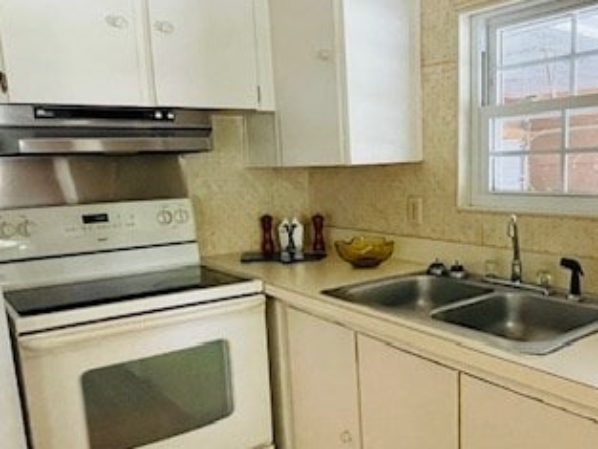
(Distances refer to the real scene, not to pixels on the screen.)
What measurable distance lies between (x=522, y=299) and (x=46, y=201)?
1.72 metres

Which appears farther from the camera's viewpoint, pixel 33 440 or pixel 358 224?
pixel 358 224

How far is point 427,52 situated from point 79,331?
4.99 feet

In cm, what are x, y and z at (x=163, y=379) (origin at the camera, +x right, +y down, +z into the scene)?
(-42, 50, 185)

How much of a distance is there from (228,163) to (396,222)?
2.67 feet

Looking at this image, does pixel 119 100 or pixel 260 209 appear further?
pixel 260 209

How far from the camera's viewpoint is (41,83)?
1.94m

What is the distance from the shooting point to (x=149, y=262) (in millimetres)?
2331

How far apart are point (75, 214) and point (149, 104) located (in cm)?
49

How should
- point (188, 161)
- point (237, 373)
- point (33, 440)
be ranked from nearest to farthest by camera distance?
point (33, 440) < point (237, 373) < point (188, 161)

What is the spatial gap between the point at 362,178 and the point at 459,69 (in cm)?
66

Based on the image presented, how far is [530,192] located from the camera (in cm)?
187

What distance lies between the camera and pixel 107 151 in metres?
2.10

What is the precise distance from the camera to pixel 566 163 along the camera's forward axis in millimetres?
1774

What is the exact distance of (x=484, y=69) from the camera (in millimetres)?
2009

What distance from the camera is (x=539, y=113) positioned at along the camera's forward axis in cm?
184

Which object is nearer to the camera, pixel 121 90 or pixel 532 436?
pixel 532 436

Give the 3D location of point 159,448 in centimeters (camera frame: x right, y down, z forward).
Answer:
(-44, 72, 184)

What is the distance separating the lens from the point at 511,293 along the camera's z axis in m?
1.69

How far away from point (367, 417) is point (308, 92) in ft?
3.99

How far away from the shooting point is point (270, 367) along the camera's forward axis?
6.88ft

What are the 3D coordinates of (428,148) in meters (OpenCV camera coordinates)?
(0.51, -0.29, 2.16)

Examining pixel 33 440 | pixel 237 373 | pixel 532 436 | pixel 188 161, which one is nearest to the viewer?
pixel 532 436
